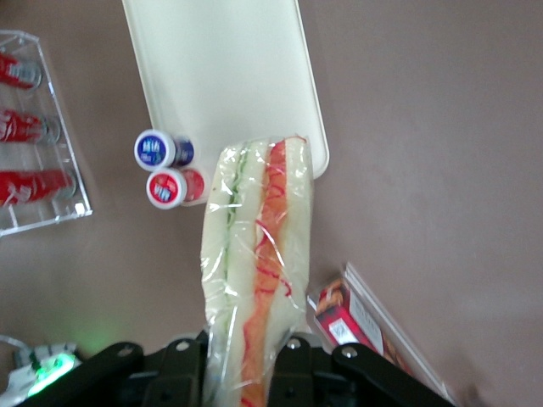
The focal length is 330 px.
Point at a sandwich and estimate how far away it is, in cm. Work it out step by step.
Pixel: (255, 264)
Opposite edges: (201, 269), (308, 274)
Size in the image = sqrt((308 - 201)^2 + (274 - 269)^2) = 107 px
True size ≈ 4.3 cm
Distance = focal length * true size / size in the image = 330 * 4.3 / 107 = 13.3 cm
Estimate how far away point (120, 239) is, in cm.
57.9
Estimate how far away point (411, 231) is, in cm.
47.7
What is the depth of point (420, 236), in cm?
47.6
